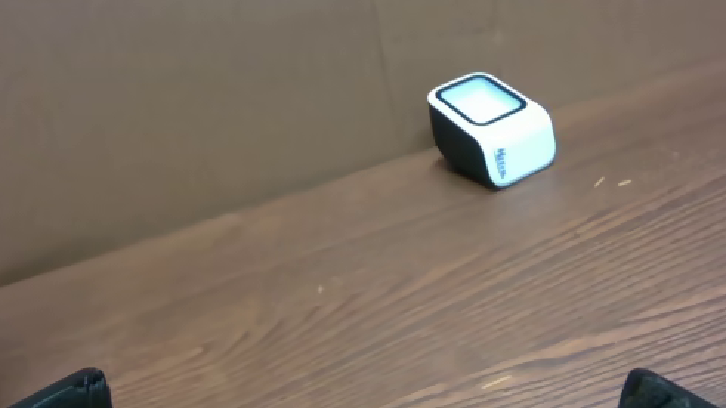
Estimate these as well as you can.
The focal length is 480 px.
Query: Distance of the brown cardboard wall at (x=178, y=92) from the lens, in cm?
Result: 57.1 cm
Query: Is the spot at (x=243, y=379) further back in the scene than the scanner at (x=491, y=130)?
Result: no
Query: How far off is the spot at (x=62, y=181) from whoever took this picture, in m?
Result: 0.586 m
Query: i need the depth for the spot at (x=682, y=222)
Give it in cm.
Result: 38.7 cm
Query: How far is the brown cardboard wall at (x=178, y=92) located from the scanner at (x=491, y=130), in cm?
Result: 36.2 cm
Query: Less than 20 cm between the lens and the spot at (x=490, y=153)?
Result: no
